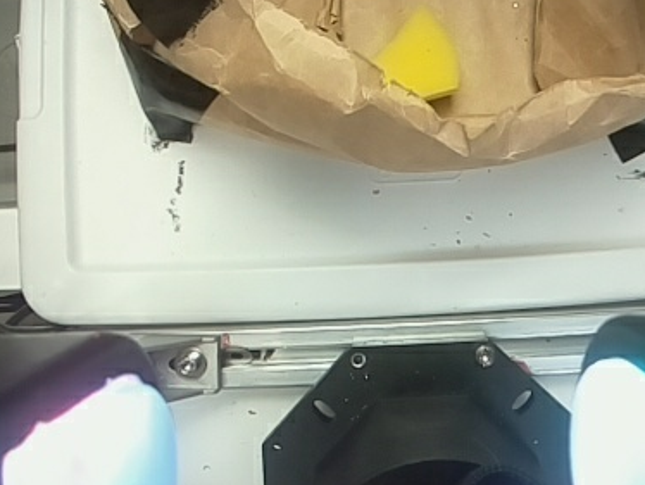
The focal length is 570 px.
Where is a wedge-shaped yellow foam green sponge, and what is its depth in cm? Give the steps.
Location: (421, 57)
Opposite edges: (395, 36), (458, 88)
Apparent size = sqrt((458 - 395)^2 + (88 - 36)^2) = 82 px
Real size: about 3.9 cm
Depth = focal length * real size / apparent size = 570 * 3.9 / 82 = 27.1 cm
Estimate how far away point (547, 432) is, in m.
0.24
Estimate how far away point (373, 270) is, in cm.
28.8
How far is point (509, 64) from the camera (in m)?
0.29
